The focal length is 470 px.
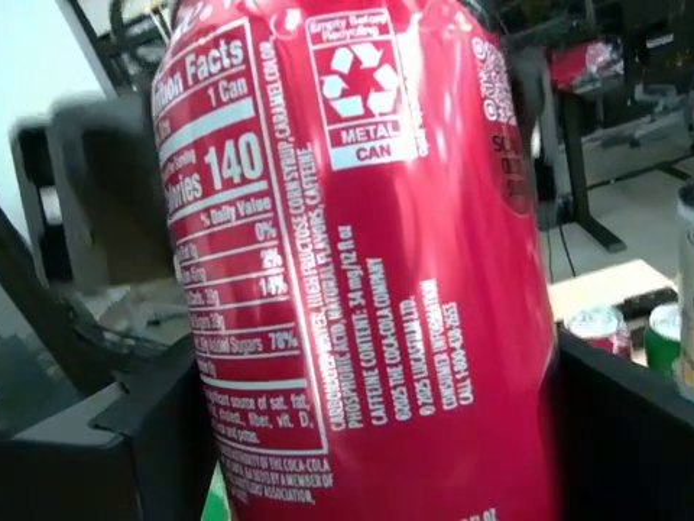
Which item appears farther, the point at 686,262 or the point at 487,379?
the point at 686,262

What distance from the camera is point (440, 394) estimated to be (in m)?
0.064

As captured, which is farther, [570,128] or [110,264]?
[570,128]

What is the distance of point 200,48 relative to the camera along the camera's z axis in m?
0.069

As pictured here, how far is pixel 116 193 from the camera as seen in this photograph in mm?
152

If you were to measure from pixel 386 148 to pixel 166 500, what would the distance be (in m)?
0.061

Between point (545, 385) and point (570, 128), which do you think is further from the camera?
point (570, 128)

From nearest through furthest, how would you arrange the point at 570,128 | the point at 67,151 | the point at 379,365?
the point at 379,365, the point at 67,151, the point at 570,128

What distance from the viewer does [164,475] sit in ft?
0.223

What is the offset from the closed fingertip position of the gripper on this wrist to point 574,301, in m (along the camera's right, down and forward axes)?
(0.327, 0.043, 0.579)

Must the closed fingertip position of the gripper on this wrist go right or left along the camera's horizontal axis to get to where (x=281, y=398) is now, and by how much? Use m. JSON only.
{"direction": "left", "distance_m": 0.020}

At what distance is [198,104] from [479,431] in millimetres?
63

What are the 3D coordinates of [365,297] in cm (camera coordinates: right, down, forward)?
(0.2, 0.5, 6.4)

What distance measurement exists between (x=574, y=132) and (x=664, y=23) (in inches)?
24.41

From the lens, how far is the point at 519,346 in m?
0.070

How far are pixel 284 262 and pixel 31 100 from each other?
11.629 ft

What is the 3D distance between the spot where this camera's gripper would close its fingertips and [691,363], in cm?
24.8

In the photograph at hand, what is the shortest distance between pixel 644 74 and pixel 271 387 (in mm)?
2398

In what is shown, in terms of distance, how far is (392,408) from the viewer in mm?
64

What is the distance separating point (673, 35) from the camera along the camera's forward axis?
186.1 centimetres

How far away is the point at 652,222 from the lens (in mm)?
2298

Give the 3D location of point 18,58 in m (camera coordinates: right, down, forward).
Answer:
(-1.979, -1.212, 2.774)

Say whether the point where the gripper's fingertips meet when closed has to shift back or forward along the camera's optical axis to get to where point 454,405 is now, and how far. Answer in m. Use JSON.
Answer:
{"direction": "back", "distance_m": 0.045}

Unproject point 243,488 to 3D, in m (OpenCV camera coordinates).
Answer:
(-0.016, 0.035, 0.072)

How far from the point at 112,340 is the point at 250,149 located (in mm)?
597

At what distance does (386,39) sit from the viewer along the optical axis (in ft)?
0.216

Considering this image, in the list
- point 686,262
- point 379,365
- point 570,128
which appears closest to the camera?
point 379,365
